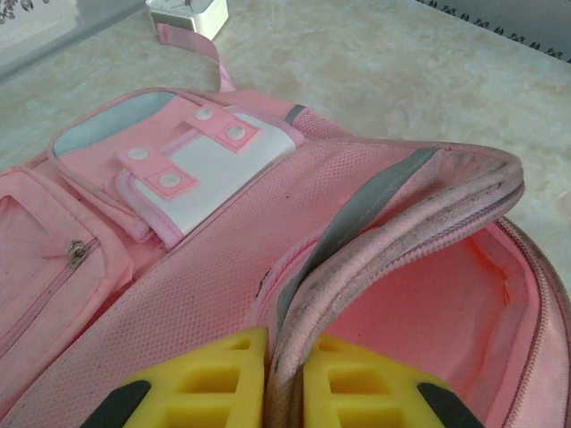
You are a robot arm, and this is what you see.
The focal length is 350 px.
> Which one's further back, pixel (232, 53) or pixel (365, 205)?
pixel (232, 53)
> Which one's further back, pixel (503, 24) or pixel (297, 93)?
pixel (503, 24)
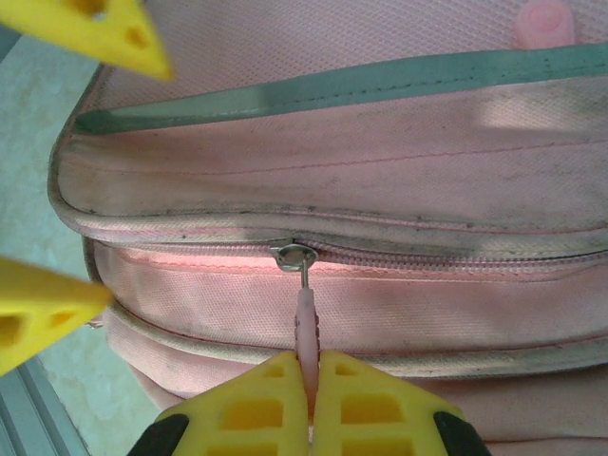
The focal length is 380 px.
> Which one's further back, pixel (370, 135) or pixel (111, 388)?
pixel (111, 388)
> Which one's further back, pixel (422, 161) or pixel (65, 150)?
pixel (65, 150)
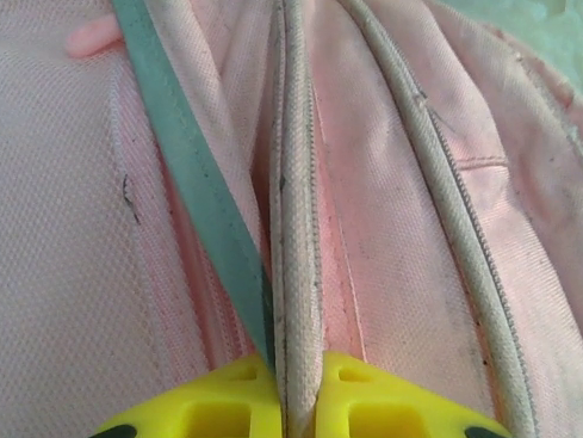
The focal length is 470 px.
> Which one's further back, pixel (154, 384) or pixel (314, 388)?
pixel (154, 384)
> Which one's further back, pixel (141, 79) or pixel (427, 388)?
pixel (141, 79)
